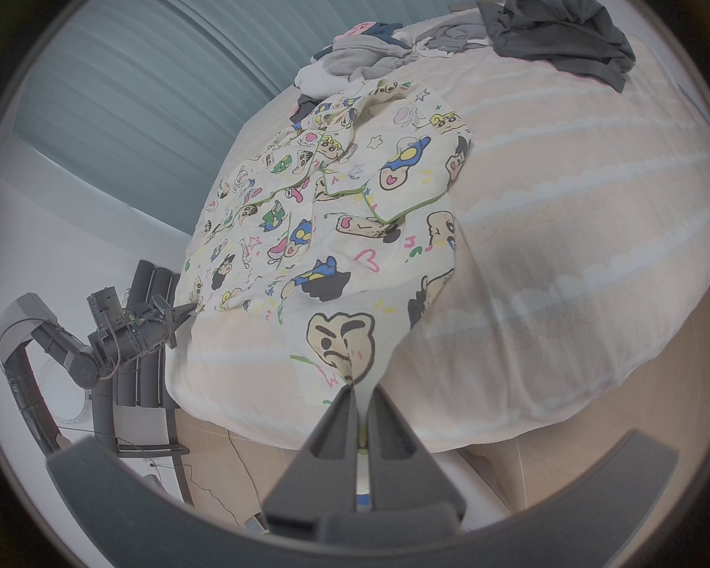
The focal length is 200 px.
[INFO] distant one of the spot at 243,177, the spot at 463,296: The spot at 243,177.
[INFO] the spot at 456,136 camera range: 14.6 centimeters.
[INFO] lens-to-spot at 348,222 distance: 17.4 centimeters.
